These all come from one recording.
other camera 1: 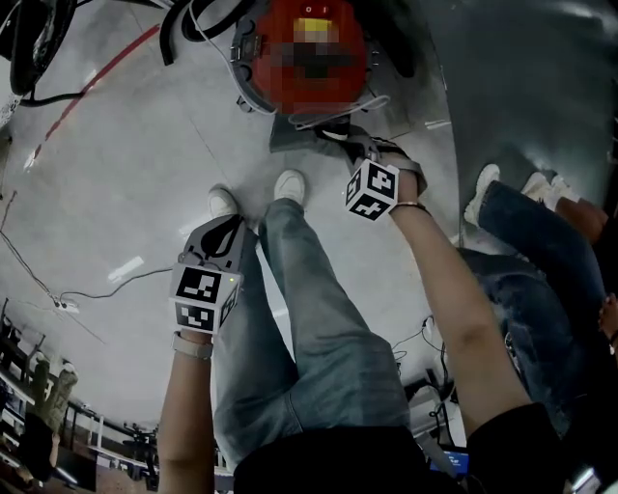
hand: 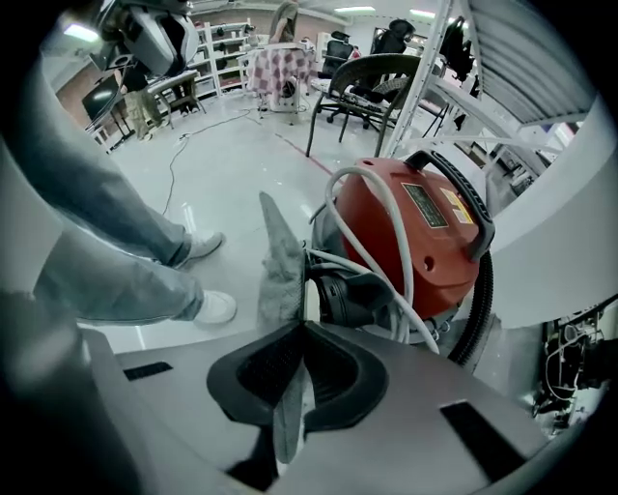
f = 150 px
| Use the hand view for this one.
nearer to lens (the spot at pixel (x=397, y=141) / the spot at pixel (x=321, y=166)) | The spot at pixel (x=397, y=141) |
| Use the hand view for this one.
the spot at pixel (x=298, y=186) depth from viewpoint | 0.728 m |
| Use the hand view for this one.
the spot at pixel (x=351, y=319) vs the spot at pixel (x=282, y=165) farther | The spot at pixel (x=282, y=165) |
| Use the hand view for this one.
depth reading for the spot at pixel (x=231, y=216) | 0.626 m |
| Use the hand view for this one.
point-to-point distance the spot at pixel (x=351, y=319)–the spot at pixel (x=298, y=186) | 0.723 m |
